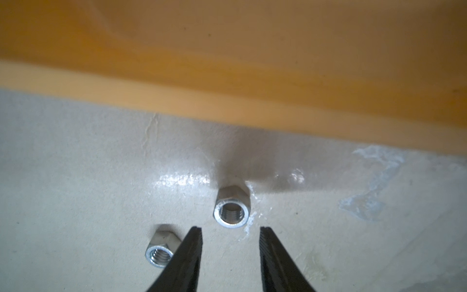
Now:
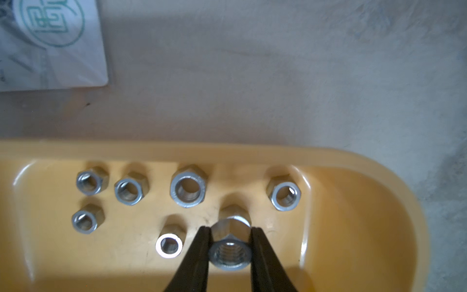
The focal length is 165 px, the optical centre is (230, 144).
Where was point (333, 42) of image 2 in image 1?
out of view
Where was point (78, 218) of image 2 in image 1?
out of view
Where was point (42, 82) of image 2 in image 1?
out of view
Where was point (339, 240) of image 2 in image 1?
out of view
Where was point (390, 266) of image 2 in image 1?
out of view
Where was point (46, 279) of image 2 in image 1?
out of view
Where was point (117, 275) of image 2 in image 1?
out of view
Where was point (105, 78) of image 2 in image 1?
out of view
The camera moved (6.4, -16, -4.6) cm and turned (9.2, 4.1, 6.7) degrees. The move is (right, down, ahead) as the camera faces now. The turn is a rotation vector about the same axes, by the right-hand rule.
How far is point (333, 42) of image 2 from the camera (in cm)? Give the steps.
Same point in image 1: out of view, so can't triangulate
Depth by eye ≈ 11.4 cm
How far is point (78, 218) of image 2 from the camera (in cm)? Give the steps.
Same point in image 1: out of view, so can't triangulate
Depth by eye ≈ 11.8 cm
